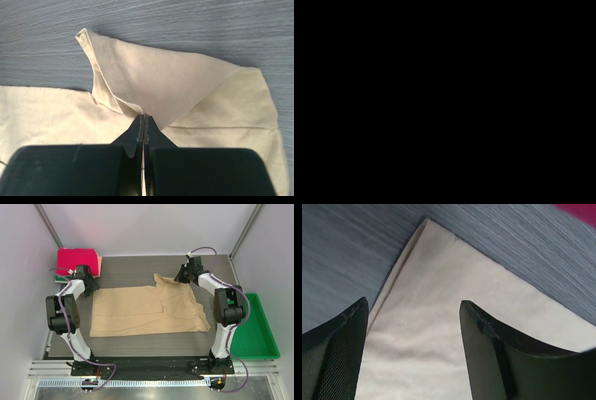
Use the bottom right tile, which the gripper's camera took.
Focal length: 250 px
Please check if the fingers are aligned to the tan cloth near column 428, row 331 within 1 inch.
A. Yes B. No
B. No
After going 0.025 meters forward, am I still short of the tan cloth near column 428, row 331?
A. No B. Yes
A. No
